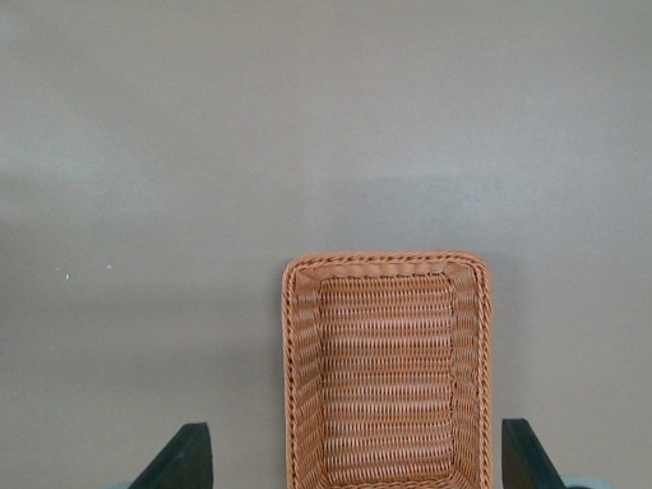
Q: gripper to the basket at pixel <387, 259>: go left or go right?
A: The basket at pixel <387, 259>? right.
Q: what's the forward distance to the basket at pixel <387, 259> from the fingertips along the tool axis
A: Around 44 centimetres forward.
